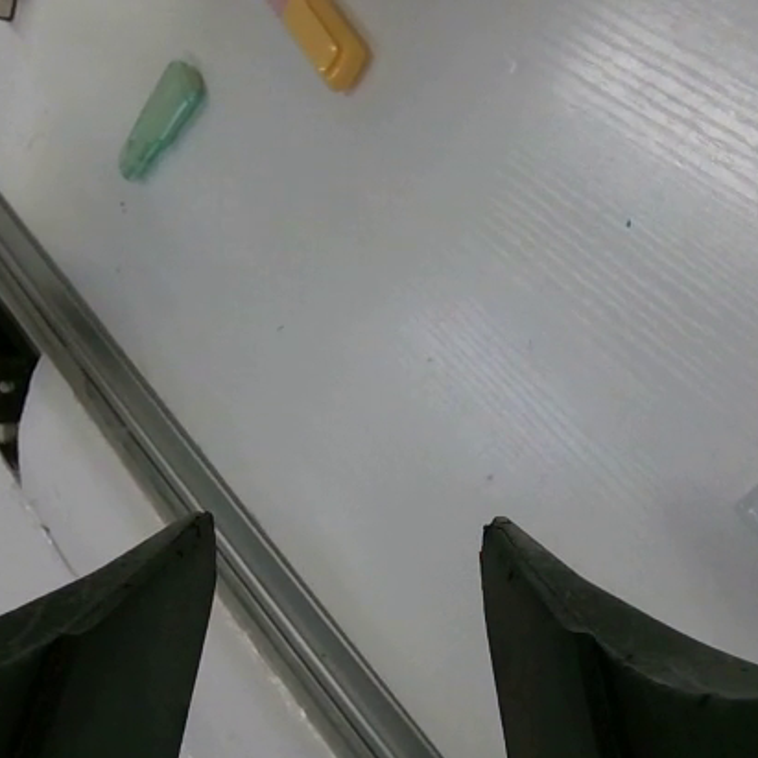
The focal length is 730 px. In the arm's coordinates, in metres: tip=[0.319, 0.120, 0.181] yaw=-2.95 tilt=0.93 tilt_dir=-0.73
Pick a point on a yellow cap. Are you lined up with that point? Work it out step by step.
Yellow cap: at (343, 47)
Where the gripper would land if lowered straight down: (637, 428)
Gap right in the picture ≈ -0.135 m
Gap up in the picture ≈ 0.161 m
Picture right, in the arm's axes = (cos(yaw), sin(yaw)) = (cos(-2.95), sin(-2.95)) = (-0.982, -0.190)
Picture up, in the arm's axes = (-sin(yaw), cos(yaw)) = (0.190, -0.982)
Move = gap right × picture right + gap up × picture up = -0.135 × (-0.982, -0.190) + 0.161 × (0.190, -0.982) = (0.163, -0.132) m
New position = tip + move = (0.319, 0.120) + (0.163, -0.132) = (0.482, -0.012) m
Distance to move = √(0.163² + (-0.132)²) = 0.210 m
Lined up (within 0.02 m)? 0.210 ≥ 0.02, so no
